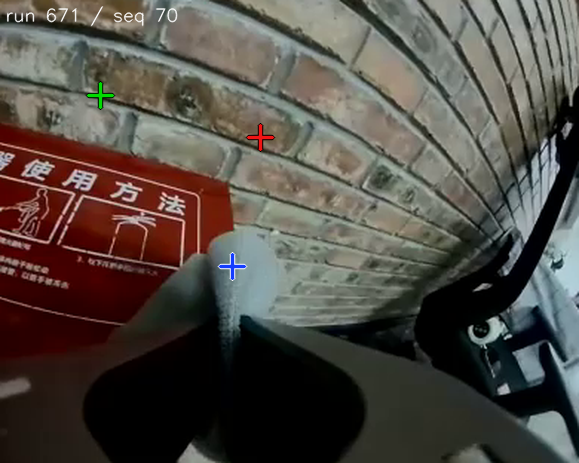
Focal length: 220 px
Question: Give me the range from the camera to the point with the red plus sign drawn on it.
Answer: 233 mm

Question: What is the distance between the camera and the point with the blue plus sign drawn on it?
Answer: 102 mm

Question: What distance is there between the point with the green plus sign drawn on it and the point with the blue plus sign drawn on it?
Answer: 209 mm

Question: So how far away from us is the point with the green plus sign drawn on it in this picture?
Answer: 139 mm

